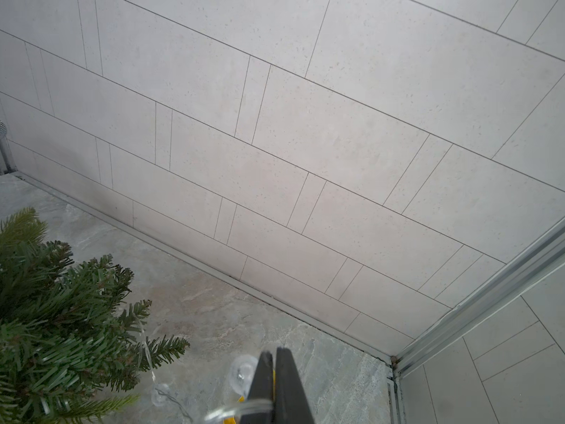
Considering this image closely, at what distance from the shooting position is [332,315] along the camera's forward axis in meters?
0.611

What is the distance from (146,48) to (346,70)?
0.355 m

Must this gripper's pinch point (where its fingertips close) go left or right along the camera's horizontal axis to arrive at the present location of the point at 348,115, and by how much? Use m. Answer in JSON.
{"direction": "right", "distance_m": 0.110}

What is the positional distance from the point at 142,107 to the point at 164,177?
5.51 inches

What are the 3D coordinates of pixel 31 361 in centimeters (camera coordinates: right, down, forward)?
(-19.0, 10.5, 16.7)

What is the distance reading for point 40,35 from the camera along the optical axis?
47.3 centimetres

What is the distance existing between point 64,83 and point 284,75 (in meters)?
0.486

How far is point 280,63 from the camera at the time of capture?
15.43 inches

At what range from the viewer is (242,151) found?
1.557 ft

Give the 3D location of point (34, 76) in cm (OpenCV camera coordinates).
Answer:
(-54.7, -27.8, 51.9)

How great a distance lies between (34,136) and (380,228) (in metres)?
0.866

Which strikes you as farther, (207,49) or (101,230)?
(101,230)

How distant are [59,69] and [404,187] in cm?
72.6

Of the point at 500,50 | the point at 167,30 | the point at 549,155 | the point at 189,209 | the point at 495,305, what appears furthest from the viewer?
the point at 189,209

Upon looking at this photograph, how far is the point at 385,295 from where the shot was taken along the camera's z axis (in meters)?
0.540

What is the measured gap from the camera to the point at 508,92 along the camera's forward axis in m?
0.340

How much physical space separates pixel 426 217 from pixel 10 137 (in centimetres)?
102.5

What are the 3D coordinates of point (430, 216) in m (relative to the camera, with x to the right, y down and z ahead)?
(0.266, 0.008, 0.437)

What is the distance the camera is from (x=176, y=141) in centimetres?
50.2

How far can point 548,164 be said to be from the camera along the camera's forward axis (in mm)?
363

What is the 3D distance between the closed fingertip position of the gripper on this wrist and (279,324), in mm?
505

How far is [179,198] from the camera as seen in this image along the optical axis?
56.8cm

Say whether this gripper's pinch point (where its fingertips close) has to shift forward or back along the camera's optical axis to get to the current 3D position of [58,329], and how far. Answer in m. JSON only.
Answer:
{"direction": "forward", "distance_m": 0.096}

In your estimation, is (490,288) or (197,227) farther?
(197,227)

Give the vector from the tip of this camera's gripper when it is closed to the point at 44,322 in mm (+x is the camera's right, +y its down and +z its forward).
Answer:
(-193, 29, 92)

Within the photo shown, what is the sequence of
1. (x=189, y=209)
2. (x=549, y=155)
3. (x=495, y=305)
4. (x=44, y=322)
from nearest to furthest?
(x=44, y=322)
(x=549, y=155)
(x=495, y=305)
(x=189, y=209)

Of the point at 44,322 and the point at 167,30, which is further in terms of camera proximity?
the point at 167,30
